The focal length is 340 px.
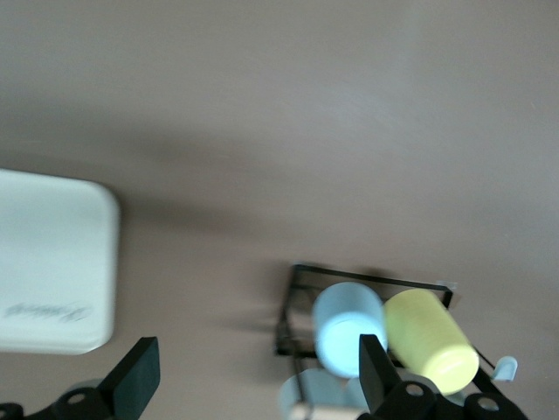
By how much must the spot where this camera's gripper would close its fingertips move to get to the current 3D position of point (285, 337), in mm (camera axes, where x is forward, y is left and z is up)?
(297, -14, -106)

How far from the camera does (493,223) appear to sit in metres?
0.459

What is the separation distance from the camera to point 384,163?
0.417m

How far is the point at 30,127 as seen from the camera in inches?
14.16

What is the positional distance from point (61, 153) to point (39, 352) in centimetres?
26.0

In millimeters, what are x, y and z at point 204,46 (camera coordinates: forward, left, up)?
(358, 82, 178)

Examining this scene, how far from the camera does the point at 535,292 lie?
0.499m

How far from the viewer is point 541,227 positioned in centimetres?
46.9

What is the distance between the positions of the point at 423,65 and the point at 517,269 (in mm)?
322

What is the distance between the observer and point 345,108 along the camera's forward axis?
39.3 centimetres

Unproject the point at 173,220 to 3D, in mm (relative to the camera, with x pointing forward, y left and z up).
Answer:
(406, 131, -7)

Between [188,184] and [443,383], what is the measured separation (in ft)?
1.090

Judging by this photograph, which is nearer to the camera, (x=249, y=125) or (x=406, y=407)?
(x=406, y=407)

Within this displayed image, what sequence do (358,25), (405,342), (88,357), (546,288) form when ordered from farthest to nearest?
(546,288)
(88,357)
(358,25)
(405,342)

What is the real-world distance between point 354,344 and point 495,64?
0.363m

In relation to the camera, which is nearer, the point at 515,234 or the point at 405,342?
the point at 405,342

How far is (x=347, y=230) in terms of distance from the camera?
436 mm

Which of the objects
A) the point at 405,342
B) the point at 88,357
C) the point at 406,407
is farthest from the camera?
the point at 88,357

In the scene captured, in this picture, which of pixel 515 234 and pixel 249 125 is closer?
pixel 249 125

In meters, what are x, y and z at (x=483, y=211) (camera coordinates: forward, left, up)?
(0.452, -0.270, 0.003)

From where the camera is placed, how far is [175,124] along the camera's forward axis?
1.236ft

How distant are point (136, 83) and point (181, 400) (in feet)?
1.377

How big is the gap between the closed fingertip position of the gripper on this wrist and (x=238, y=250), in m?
0.266

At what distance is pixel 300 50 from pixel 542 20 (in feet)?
0.940

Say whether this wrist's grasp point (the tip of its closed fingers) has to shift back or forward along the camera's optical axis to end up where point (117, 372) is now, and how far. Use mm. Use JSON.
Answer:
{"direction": "back", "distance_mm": 46}

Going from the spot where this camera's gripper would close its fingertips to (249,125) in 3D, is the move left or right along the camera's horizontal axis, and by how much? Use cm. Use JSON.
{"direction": "left", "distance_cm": 2.7}

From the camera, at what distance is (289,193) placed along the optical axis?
1.358ft
